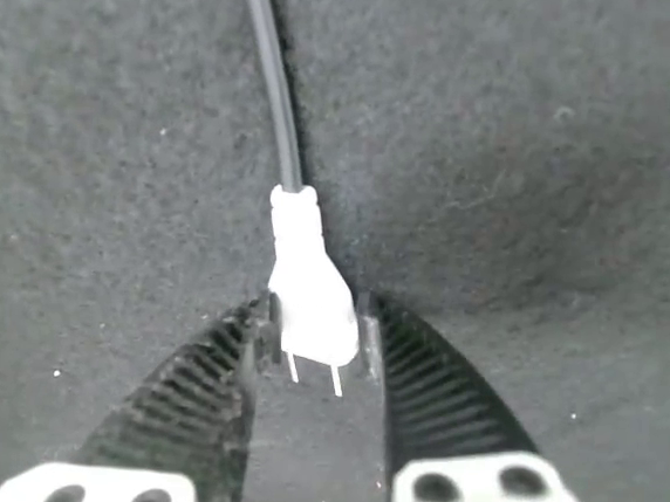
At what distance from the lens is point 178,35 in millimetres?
90

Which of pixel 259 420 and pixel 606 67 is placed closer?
pixel 606 67

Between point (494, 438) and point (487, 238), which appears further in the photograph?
point (487, 238)

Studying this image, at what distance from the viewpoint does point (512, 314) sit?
0.12 m

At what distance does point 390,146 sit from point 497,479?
0.06m

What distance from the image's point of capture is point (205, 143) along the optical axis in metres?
0.10

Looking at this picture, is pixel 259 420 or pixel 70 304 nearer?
pixel 70 304

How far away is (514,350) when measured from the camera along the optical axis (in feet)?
0.42

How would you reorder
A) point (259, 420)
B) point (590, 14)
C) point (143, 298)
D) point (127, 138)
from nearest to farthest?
point (590, 14) < point (127, 138) < point (143, 298) < point (259, 420)

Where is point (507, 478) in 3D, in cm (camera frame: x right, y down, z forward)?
(2.5, 3.3, 8.0)

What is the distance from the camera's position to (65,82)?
9.7 cm

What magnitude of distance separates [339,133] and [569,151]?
42 millimetres

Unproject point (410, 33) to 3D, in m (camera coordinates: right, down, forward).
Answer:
(0.012, -0.035, 0.086)

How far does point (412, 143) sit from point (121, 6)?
0.06 metres

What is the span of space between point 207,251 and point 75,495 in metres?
0.06

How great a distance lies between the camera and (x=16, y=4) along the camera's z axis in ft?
0.29

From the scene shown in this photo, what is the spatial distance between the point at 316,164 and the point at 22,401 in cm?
13.0

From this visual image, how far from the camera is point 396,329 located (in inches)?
4.47

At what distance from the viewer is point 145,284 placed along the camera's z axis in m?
0.13

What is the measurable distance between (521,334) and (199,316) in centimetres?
7.8

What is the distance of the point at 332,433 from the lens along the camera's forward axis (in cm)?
15.9

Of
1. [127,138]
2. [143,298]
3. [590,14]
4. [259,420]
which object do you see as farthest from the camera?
[259,420]

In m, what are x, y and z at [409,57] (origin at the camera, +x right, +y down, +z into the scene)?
(0.012, -0.032, 0.089)
